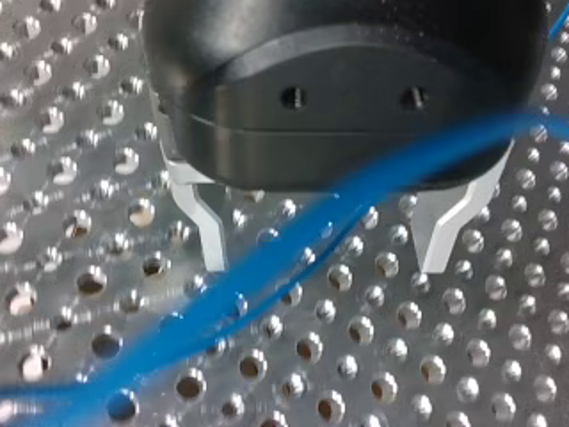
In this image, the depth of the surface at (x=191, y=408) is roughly 159 millimetres.
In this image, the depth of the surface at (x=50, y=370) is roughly 153 millimetres.
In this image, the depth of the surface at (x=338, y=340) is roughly 181 millimetres.
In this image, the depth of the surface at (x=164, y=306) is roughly 169 millimetres.
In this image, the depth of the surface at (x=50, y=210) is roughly 172 millimetres.
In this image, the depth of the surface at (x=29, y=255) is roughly 165 millimetres.
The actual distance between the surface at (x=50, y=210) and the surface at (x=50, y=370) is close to 50 millimetres.
